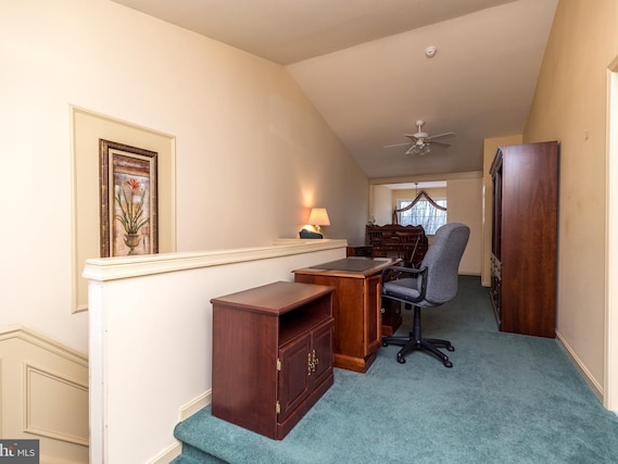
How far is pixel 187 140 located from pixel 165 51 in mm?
764

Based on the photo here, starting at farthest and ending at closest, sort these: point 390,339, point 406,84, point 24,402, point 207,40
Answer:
point 406,84, point 207,40, point 390,339, point 24,402

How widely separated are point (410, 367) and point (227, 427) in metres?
1.30

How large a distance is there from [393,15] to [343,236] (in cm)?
408

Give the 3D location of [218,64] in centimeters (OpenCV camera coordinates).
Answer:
(-98, -182, 322)

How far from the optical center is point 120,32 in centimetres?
230

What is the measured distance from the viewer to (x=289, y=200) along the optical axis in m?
4.48

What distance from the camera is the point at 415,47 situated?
3.64 meters

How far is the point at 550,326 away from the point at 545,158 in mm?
1511

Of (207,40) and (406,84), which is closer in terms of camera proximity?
(207,40)

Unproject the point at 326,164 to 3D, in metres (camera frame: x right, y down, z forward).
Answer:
(0.33, -1.27, 5.59)

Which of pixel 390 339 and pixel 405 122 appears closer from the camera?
pixel 390 339

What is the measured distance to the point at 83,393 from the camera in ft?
6.85

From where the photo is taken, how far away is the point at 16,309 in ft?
5.83

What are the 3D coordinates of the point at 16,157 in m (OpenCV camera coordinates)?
(-1.72, -0.44, 1.77)

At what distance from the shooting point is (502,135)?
5099 mm

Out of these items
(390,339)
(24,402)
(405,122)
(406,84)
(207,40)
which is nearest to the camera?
(24,402)

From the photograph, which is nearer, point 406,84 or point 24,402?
point 24,402

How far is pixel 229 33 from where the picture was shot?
3.05 m

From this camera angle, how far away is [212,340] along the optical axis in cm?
165

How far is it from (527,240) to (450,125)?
9.86 feet

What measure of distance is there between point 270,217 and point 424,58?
2.86m

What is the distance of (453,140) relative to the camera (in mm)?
5449
